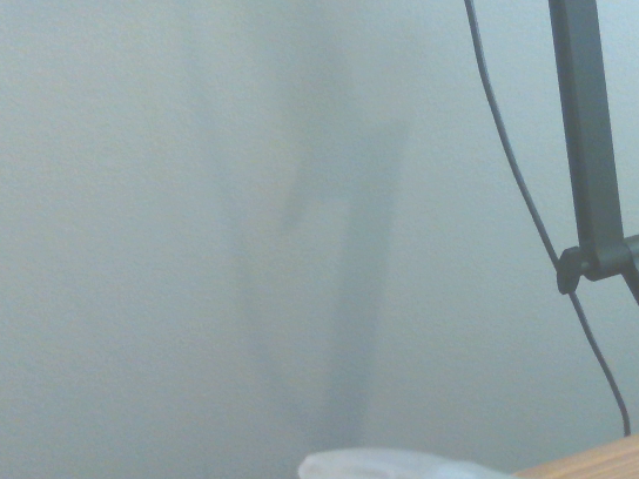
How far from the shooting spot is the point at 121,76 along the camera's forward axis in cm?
54.9

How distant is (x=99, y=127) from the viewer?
0.56 meters

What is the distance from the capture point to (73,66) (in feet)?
1.76

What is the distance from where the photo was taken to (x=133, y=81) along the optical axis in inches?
21.75

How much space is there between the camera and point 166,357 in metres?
0.64

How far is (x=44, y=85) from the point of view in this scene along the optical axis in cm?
53.6
